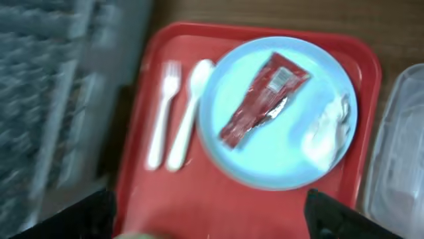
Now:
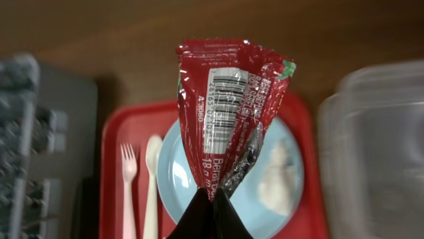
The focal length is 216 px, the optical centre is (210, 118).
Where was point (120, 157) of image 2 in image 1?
[165, 73]
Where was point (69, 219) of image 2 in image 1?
[104, 118]
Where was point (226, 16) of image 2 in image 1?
out of view
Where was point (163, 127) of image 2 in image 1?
[216, 53]
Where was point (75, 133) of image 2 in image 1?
[125, 34]
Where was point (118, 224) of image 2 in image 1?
[149, 137]
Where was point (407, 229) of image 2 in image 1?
out of view
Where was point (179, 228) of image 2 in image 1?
on the gripper
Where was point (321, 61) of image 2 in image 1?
[419, 23]
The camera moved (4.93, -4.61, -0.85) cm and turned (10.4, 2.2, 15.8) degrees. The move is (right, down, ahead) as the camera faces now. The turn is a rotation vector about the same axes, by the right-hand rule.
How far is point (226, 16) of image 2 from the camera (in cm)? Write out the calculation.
Match in image 1: out of view, so can't triangulate
Depth ≈ 32.7 cm
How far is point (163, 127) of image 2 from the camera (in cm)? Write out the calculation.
Match in image 1: (216, 53)
Lens distortion: small
With the camera's turn undone = (216, 53) rotated by (-10.4, -2.2, -15.8) degrees = (196, 95)
Shift in x = 196 - 163 = 33 px
Pixels from centre = 196 - 210 = -14 px
Depth = (focal length × move right - pixels from centre × move ahead) / shift = (216 × 4.93 - (-14) × (-0.85)) / 33 = (1064.88 - 11.9) / 33 = 1052.98 / 33 = 31.9 cm
